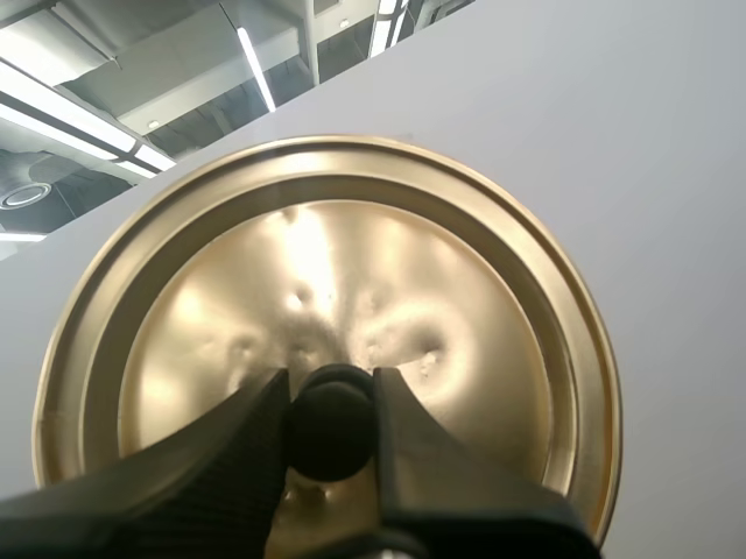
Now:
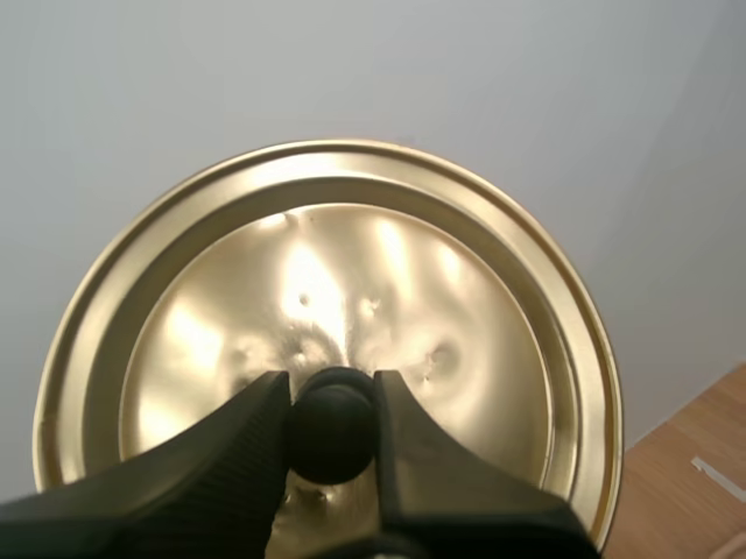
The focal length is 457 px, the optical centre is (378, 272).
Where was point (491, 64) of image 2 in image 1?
[626, 267]
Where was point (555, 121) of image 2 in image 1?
[699, 319]
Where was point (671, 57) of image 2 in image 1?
out of view
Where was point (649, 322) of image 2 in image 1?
out of view
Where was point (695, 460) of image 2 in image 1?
out of view
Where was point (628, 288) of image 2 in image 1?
out of view
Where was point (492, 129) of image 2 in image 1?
[631, 327]
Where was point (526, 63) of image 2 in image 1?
[662, 265]
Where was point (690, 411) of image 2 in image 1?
out of view
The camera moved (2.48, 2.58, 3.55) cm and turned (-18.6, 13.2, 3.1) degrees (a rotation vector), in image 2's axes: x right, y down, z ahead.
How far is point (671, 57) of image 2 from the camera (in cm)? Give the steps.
In image 1: out of view, so can't triangulate
Depth by eye ≈ 41.0 cm
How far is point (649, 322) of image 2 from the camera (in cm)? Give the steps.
In image 1: out of view, so can't triangulate
Depth by eye ≈ 53.3 cm
